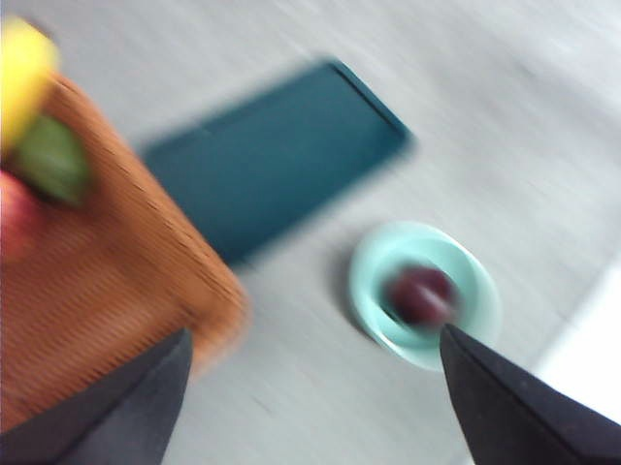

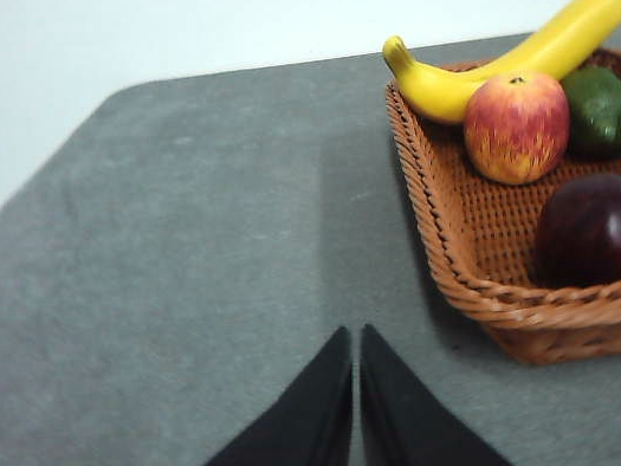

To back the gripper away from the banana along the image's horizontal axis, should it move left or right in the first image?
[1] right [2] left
1
